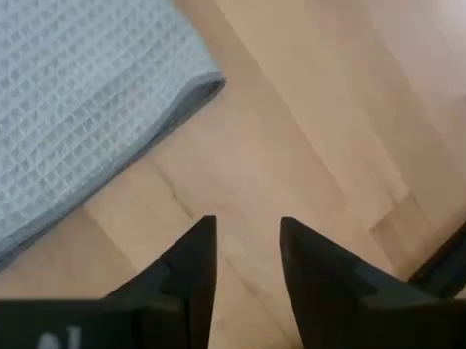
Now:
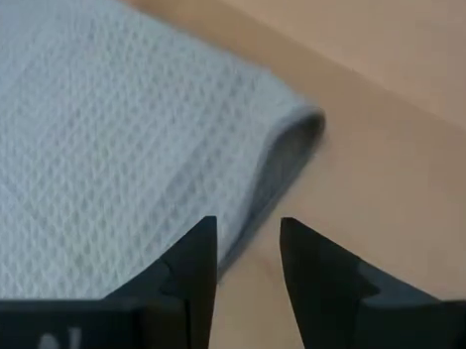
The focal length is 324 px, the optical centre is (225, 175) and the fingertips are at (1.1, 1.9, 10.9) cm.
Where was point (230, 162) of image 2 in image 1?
[151, 90]
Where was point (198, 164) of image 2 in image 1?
[125, 83]
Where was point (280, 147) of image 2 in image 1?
[192, 93]
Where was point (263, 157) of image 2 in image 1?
[180, 97]
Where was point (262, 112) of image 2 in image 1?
[185, 62]
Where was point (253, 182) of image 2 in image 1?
[167, 111]
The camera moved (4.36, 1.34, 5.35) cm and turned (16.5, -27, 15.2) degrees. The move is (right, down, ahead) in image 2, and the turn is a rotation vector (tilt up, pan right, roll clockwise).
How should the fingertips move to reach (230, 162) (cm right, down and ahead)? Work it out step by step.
In image 1: (151, 90)
Lens distortion: small
With the camera's turn undone = (151, 90) rotated by (-16.5, 27, -15.2) degrees = (299, 187)
Parallax in x = 299 − 230 = 69 px
Pixels from centre = 299 − 225 = 74 px
Depth = (focal length × move right − pixels from centre × move ahead) ÷ parallax = (324 × 4.36 − 74 × 5.35) ÷ 69 = (1412.64 − 395.9) ÷ 69 = 1016.74 ÷ 69 = 14.7 cm
Right of the camera = (x − centre x) × depth ÷ focal length = (230 − 225) × 14.7 ÷ 324 = 0.2 cm
Down from the camera = (y − centre y) × depth ÷ focal length = (162 − 175) × 14.7 ÷ 324 = -0.6 cm
From the fingertips = (right, down, depth) − fingertips = (0.2, -0.6, 14.7) − (1.1, 1.9, 10.9) = (-0.9, -2.5, 3.8) cm
Between the fingers? no
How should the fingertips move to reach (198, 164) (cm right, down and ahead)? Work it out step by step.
In image 1: (125, 83)
Lens distortion: small
With the camera's turn undone = (125, 83) rotated by (-16.5, 27, -15.2) degrees = (274, 188)
Parallax in x = 274 − 198 = 76 px
Pixels from centre = 274 − 225 = 49 px
Depth = (focal length × move right − pixels from centre × move ahead) ÷ parallax = (324 × 4.36 − 49 × 5.35) ÷ 76 = (1412.64 − 262.15) ÷ 76 = 1150.49 ÷ 76 = 15.1 cm
Right of the camera = (x − centre x) × depth ÷ focal length = (198 − 225) × 15.1 ÷ 324 = -1.3 cm
Down from the camera = (y − centre y) × depth ÷ focal length = (164 − 175) × 15.1 ÷ 324 = -0.5 cm
From the fingertips = (right, down, depth) − fingertips = (-1.3, -0.5, 15.1) − (1.1, 1.9, 10.9) = (-2.4, -2.4, 4.2) cm
Between the fingers? no
